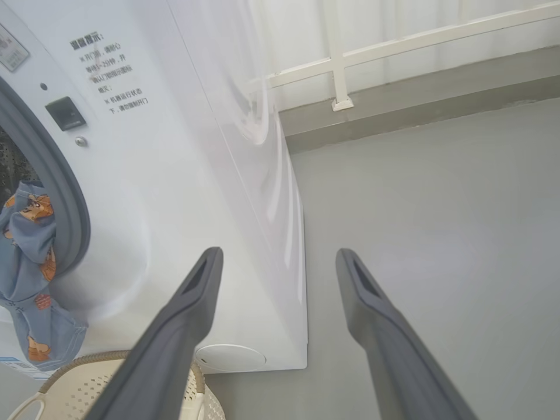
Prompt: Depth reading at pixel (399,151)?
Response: Around 91.4cm.

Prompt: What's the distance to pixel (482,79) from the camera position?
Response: Around 98.3cm.

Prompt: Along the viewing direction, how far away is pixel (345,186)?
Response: Around 84.9cm.

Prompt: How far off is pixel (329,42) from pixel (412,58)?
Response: Around 33.3cm.

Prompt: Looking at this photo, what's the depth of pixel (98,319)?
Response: Around 36.5cm.

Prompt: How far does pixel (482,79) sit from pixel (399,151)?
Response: Around 40.1cm.

